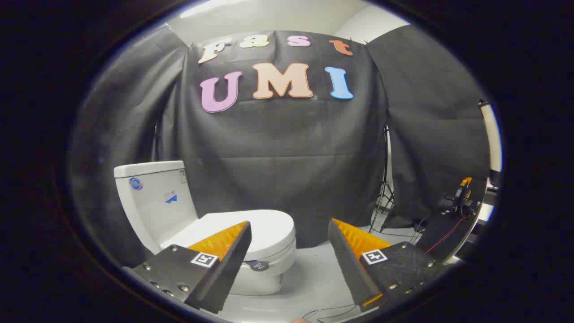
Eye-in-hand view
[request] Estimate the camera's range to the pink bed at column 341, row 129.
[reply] I don't see a pink bed.
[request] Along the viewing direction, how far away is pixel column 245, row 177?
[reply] 80.7 cm.
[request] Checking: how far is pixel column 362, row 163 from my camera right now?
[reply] 82.5 cm.
